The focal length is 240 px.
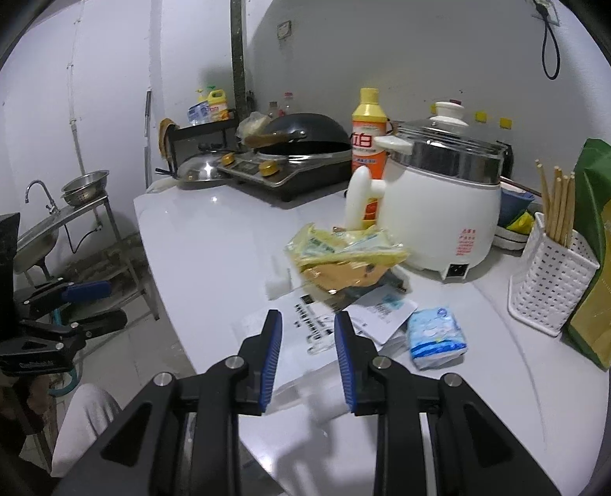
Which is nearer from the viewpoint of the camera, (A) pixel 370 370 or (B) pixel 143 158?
(A) pixel 370 370

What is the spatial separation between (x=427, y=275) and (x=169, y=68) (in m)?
1.41

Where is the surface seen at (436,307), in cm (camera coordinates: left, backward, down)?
(-15.4, -24.5, 6.9)

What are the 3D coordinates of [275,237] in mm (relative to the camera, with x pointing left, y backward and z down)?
(49, -396, -17)

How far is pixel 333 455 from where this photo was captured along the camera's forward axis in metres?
0.13

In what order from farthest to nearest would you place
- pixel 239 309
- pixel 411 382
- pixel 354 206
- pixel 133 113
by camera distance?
1. pixel 133 113
2. pixel 354 206
3. pixel 239 309
4. pixel 411 382

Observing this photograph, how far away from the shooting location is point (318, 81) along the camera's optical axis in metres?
0.75

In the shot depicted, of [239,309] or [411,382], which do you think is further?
[239,309]

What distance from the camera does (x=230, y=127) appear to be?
1064 millimetres

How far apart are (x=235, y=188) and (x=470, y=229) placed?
23.34 inches

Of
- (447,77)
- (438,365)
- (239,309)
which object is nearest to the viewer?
(438,365)

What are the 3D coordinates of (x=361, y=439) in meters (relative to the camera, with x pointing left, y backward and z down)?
(-0.042, -0.135, 0.145)

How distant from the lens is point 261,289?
29.0cm

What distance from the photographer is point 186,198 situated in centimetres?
61.9

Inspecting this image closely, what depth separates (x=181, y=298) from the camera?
0.28m

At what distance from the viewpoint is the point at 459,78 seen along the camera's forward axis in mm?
402

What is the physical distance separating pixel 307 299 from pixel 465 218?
7.80 inches

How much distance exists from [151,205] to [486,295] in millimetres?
820

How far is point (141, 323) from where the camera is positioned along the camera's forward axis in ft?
3.60

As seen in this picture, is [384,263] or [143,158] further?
[143,158]

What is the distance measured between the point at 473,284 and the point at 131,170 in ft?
5.86

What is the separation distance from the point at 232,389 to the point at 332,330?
0.14 m

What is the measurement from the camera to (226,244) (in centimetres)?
38.8
